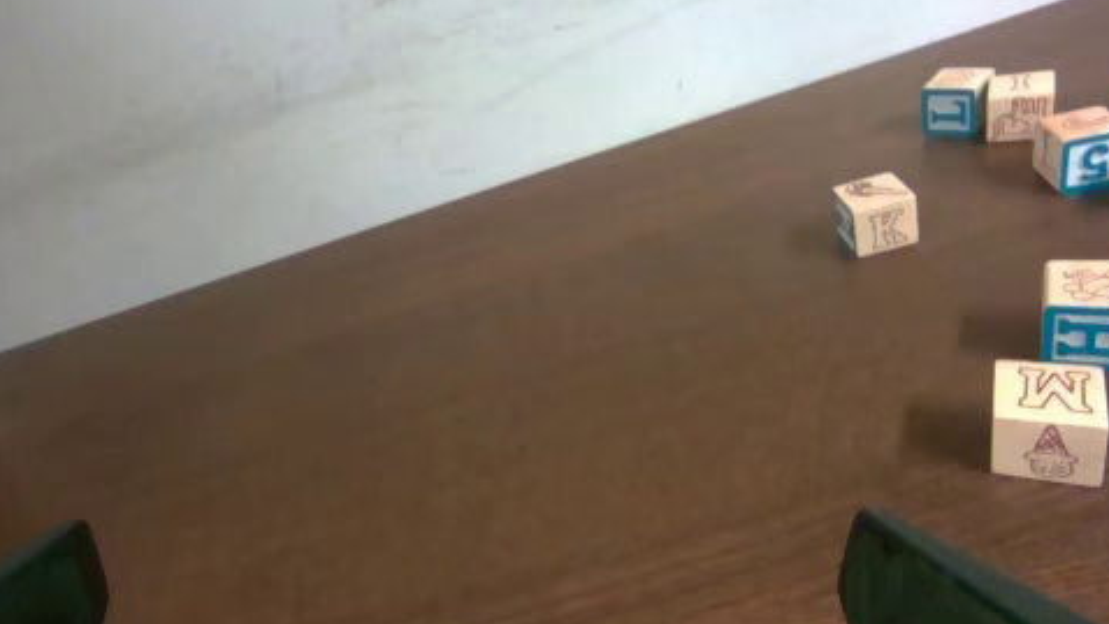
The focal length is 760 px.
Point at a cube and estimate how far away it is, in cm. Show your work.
Position in the image: (1049, 404)
Edge pixels: (1045, 478), (1054, 364)
Size in the image = sqrt((1054 - 1045)^2 + (478 - 364)^2) = 114 px
True size ≈ 3.9 cm
Distance from the camera = focal length * true size / size in the image = 760 * 3.9 / 114 = 26.0 cm
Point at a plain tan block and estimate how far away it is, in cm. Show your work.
Position in the image: (1019, 91)
Edge pixels: (1020, 75), (1020, 140)
Size in the image = 140 - 75 = 65 px
True size ≈ 3.7 cm
Distance from the camera = focal length * true size / size in the image = 760 * 3.7 / 65 = 43.3 cm
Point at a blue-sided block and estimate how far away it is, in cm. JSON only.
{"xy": [1091, 335], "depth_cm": 28.2}
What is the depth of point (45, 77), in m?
0.571
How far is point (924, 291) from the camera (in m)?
0.357
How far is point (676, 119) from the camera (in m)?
0.605
